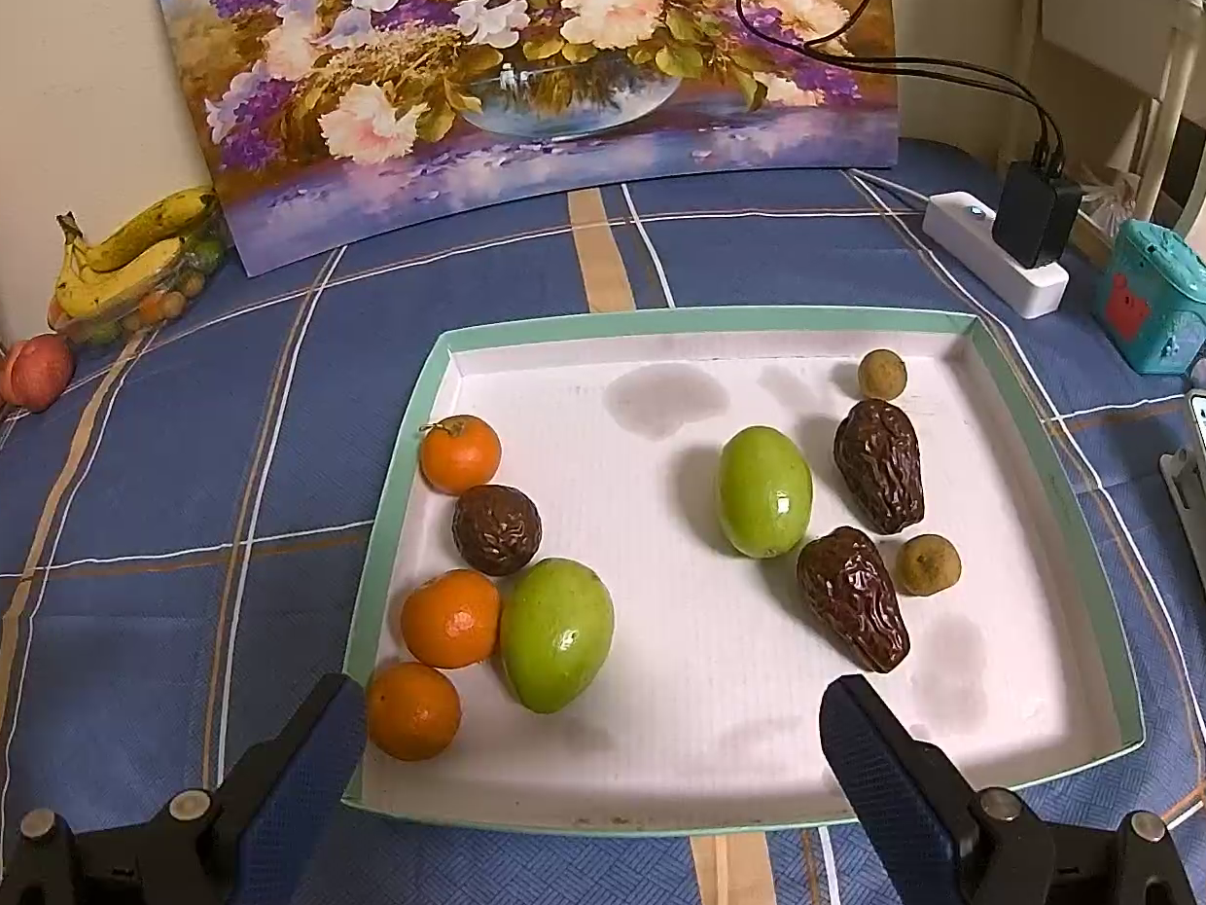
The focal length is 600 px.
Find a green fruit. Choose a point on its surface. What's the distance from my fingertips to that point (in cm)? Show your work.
Where the fingertips would meet: pixel (594, 680), depth: about 12.9 cm
Green fruit: pixel (556, 618), depth: about 19.4 cm
Forward = object depth - fingertip depth = 19.4 - 12.9 = 6.5 cm
Right of the fingertips: about -1.2 cm
Down from the fingertips: about -0.3 cm
Distance = sqrt(forward^2 + right^2 + down^2) = sqrt(6.5^2 + (-1.2)^2 + (-0.3)^2) = 6.6 cm
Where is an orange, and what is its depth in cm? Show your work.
Pixel: (448, 622)
Opposite edges: (449, 571), (449, 668)
Size in the image = 668 - 571 = 97 px
Actual size: about 3.4 cm
Distance = focal length * actual size / size in the image = 600 * 3.4 / 97 = 21.0 cm
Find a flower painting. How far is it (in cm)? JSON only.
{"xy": [406, 33], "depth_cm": 32.3}
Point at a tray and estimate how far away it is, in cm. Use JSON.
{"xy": [611, 412], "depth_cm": 28.5}
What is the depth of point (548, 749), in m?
0.201
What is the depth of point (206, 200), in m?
0.391
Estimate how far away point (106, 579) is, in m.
0.273
